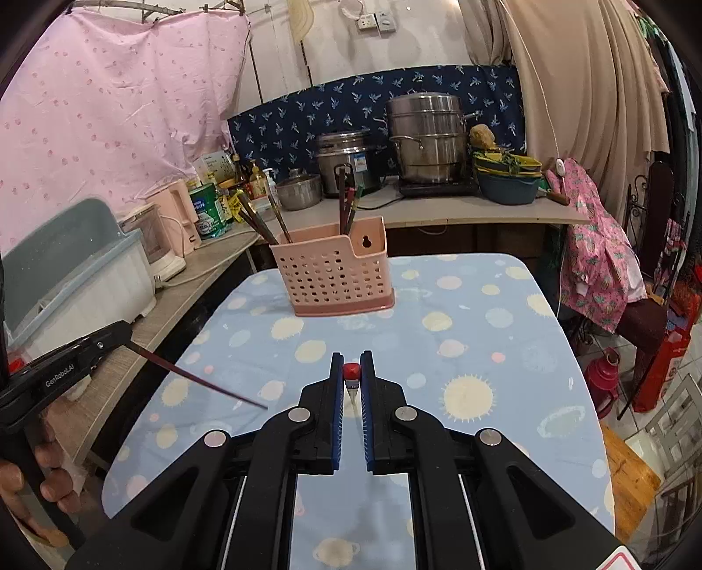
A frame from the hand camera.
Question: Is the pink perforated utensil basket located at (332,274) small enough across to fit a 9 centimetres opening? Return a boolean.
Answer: False

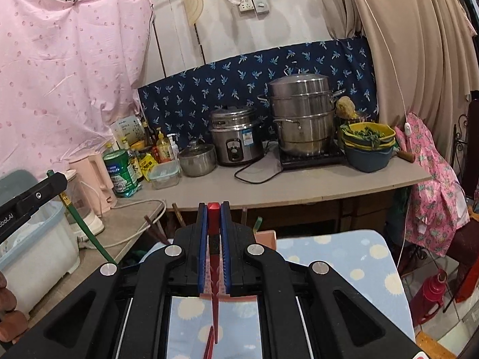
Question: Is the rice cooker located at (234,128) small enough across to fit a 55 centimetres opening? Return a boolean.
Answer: True

